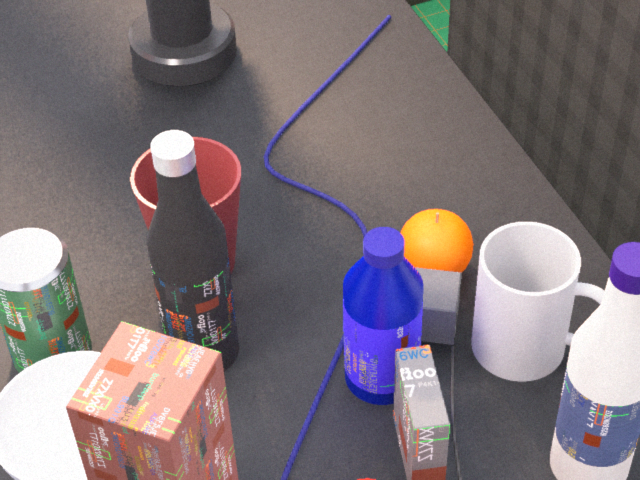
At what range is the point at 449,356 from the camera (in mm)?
1031

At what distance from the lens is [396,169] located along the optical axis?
1.19 metres

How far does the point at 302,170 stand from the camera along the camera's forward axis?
118.9 centimetres

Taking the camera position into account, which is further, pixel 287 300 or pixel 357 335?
pixel 287 300

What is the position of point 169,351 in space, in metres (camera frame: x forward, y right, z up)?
(0.790, -0.095, -0.071)

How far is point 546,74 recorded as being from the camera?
1518 millimetres

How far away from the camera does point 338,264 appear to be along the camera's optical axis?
110.5 cm

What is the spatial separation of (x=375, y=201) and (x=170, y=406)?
443 mm

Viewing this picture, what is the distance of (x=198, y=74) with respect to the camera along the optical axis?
1268 mm

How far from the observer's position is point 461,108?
124.4 centimetres

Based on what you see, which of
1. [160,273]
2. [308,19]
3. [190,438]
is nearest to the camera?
[190,438]

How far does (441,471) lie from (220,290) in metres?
0.22

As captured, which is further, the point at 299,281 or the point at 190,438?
the point at 299,281

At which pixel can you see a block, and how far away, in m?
[440, 305], 1.011 m

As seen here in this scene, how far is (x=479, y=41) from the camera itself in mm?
1673

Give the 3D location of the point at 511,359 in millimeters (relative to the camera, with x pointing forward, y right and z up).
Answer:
(993, 153, -95)

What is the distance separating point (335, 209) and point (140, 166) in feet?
0.66

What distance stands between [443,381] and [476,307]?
6.8 centimetres
